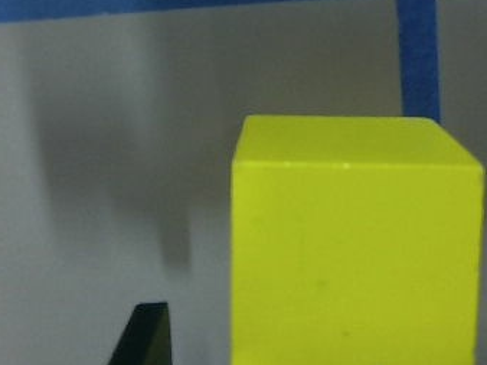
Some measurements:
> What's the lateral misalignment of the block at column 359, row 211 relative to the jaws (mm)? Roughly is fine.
2 millimetres right
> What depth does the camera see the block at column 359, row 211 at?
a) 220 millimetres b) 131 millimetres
b
